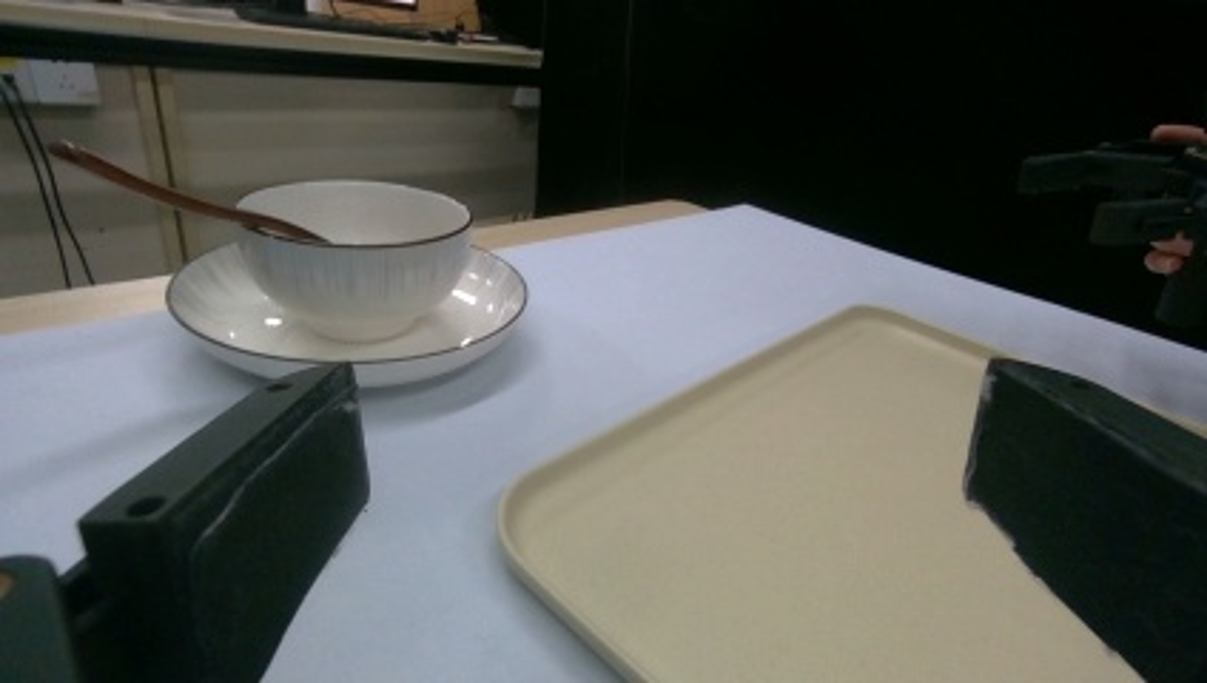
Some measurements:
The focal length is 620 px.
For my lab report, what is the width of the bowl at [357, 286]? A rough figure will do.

101 mm

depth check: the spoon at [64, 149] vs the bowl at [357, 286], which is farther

The bowl

